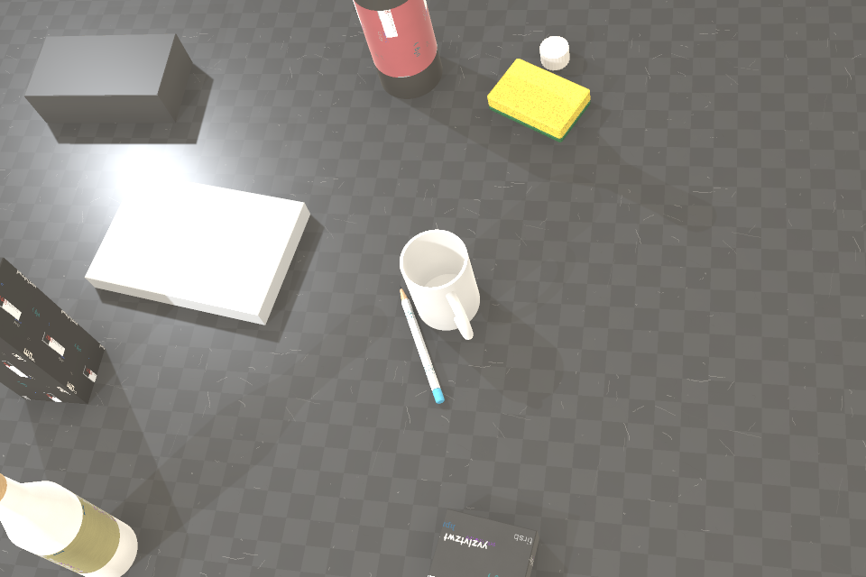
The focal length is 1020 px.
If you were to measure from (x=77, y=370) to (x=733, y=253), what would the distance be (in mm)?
688

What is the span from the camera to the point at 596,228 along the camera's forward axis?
107.7 cm

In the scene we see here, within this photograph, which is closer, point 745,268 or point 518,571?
point 518,571

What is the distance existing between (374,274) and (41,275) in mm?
395

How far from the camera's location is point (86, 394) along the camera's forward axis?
42.47 inches

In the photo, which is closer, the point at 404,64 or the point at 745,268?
the point at 745,268

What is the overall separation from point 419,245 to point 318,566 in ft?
1.065

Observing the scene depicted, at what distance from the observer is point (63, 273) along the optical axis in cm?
116.8

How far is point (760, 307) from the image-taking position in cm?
100.5

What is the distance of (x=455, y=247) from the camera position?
40.01 inches

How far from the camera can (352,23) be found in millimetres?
1269

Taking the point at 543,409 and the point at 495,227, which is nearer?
the point at 543,409

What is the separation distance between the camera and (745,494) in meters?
0.925

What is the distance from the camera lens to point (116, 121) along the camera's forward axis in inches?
49.42

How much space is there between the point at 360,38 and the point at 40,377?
0.553 m

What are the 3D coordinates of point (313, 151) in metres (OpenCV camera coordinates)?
(-0.140, -0.161, 1.188)

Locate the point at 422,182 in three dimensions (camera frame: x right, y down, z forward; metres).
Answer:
(-0.012, -0.119, 1.142)
